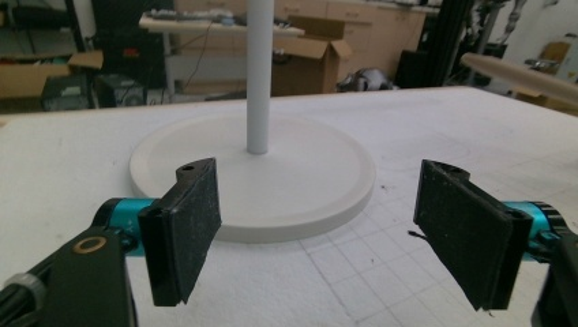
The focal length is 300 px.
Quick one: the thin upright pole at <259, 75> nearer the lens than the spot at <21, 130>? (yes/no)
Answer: Yes.
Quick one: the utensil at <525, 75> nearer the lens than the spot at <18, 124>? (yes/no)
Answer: Yes.
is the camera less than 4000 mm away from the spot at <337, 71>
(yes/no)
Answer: Yes.
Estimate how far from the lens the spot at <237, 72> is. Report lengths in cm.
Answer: 202.8 cm.
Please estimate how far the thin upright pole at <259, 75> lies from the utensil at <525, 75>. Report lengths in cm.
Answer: 23.6 cm.
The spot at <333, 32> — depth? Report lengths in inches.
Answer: 96.4 in.
